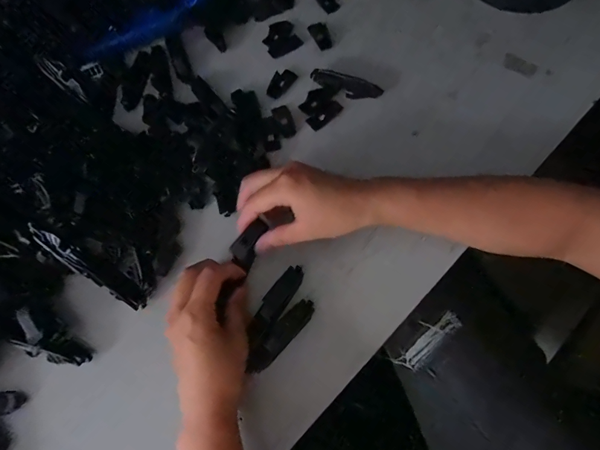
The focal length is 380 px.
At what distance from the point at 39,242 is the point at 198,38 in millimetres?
296

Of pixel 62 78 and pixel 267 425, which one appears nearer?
pixel 267 425

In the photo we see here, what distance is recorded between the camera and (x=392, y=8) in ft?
1.550

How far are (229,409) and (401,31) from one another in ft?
1.468

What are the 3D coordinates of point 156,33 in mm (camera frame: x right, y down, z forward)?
(-177, -236, 468)

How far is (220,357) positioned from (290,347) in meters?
0.089

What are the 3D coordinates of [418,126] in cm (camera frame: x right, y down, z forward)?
(13.3, -11.1, 42.6)

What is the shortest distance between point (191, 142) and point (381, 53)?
0.247 meters

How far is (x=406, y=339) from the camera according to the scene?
465 mm

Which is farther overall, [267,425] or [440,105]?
[440,105]

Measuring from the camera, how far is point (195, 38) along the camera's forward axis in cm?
47.0

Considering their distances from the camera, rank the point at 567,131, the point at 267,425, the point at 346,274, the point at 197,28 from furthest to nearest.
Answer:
the point at 197,28
the point at 567,131
the point at 346,274
the point at 267,425

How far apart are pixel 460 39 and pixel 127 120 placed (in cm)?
40.1

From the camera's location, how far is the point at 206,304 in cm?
31.1

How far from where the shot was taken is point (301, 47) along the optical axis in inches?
18.11

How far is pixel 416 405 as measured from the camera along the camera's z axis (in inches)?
18.91

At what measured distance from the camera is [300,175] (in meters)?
0.329

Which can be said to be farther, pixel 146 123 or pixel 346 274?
pixel 146 123

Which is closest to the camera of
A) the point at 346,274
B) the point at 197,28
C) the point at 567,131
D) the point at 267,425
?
the point at 267,425

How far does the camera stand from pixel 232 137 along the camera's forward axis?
42.2 centimetres

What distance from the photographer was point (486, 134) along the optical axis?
0.433 meters

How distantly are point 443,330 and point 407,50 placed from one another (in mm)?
332

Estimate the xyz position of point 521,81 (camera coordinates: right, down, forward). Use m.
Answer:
(0.254, -0.165, 0.437)
